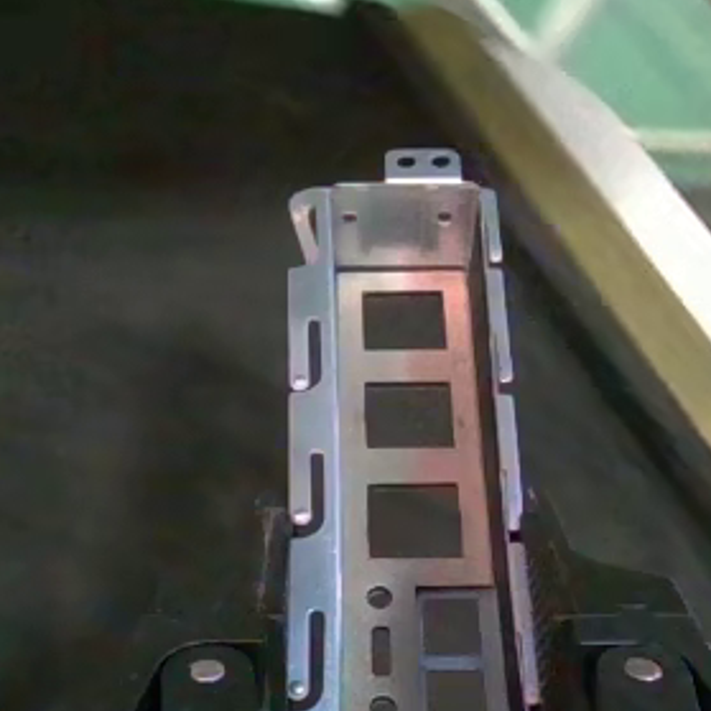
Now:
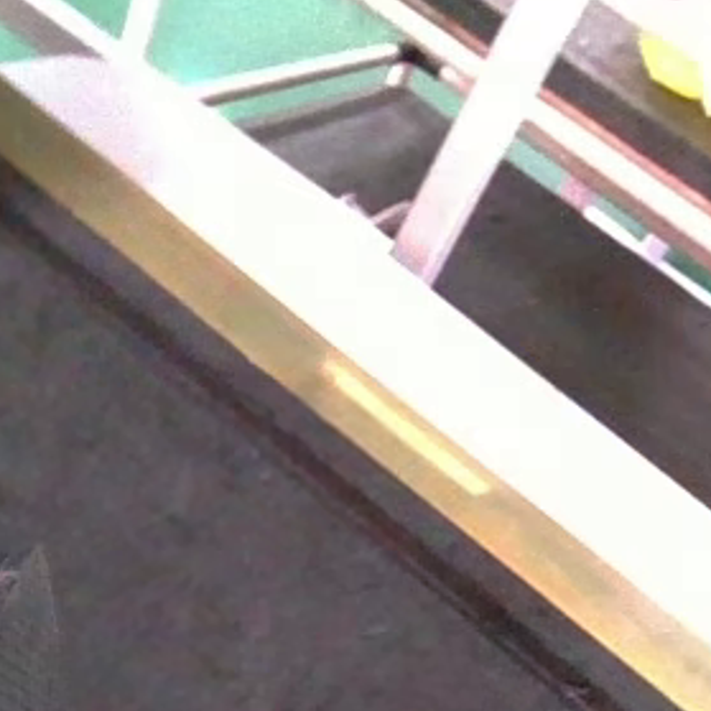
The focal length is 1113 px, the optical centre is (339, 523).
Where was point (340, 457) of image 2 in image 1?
out of view
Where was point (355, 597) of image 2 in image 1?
out of view
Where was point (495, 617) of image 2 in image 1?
out of view
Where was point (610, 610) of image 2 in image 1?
out of view
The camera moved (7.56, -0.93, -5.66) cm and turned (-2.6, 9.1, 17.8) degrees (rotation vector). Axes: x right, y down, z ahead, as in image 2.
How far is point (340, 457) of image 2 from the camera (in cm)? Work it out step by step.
In image 1: out of view, so can't triangulate
Depth by eye ~ 41.0 cm
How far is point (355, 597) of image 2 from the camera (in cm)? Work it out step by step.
In image 1: out of view, so can't triangulate
Depth by eye ~ 37.9 cm
